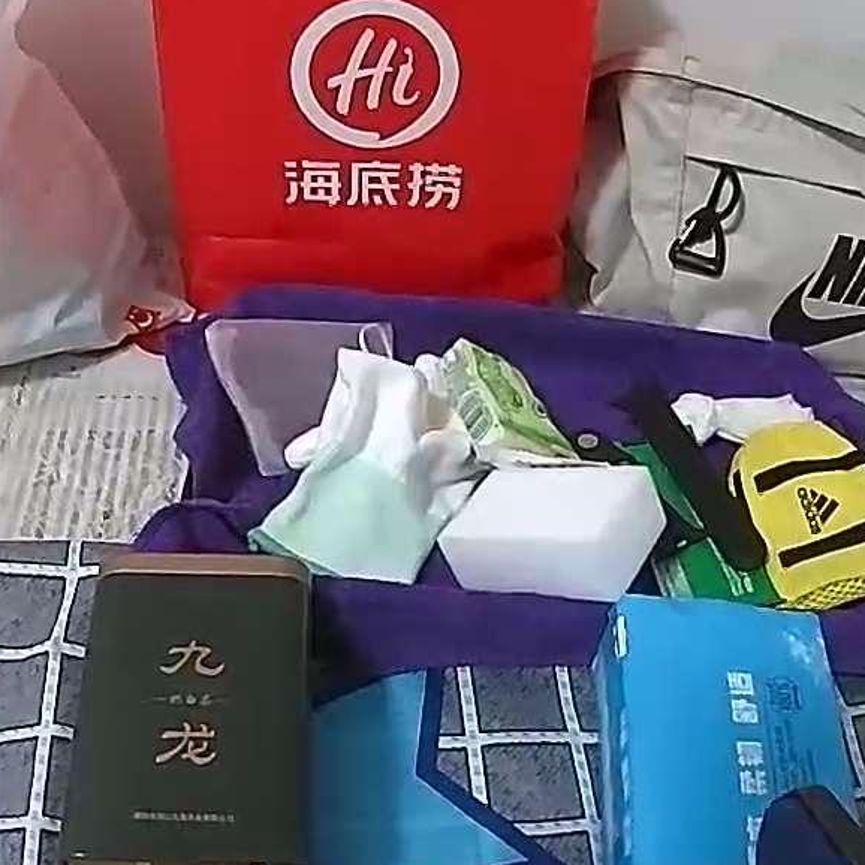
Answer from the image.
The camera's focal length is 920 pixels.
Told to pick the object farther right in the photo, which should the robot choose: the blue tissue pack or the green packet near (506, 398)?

the blue tissue pack

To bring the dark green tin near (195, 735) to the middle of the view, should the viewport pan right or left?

left

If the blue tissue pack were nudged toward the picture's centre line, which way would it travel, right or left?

left

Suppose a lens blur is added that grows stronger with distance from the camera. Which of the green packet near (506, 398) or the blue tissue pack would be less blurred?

the blue tissue pack

